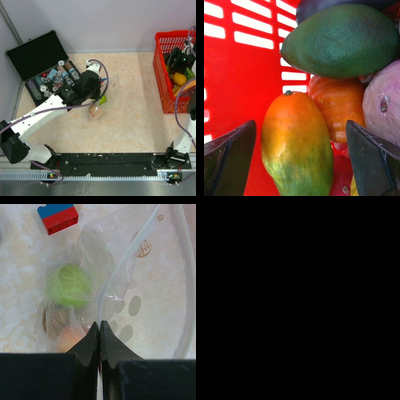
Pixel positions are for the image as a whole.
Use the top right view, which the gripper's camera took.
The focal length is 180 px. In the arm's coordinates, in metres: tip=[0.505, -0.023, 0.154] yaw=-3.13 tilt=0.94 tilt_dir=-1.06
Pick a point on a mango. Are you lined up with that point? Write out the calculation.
Mango: at (296, 151)
Where the gripper would land if it went straight down: (300, 123)
Gap right in the image ≈ 0.007 m, after correcting for the viewing angle (in raw pixels, the point is left of the landing spot)
Gap up in the image ≈ -0.017 m
Image right, in the arm's axes = (cos(yaw), sin(yaw)) = (cos(-3.13), sin(-3.13)) = (-1.000, -0.012)
Image up, in the arm's axes = (-sin(yaw), cos(yaw)) = (0.012, -1.000)
Move = gap right * image right + gap up * image up = 0.007 * (-1.000, -0.012) + (-0.017) * (0.012, -1.000) = (-0.007, 0.017) m
Target = tip + move = (0.505, -0.023) + (-0.007, 0.017) = (0.498, -0.006) m
Distance to move = sqrt((-0.007)^2 + 0.017^2) = 0.018 m
Lined up (within 0.02 m)? 0.018 < 0.02, so yes
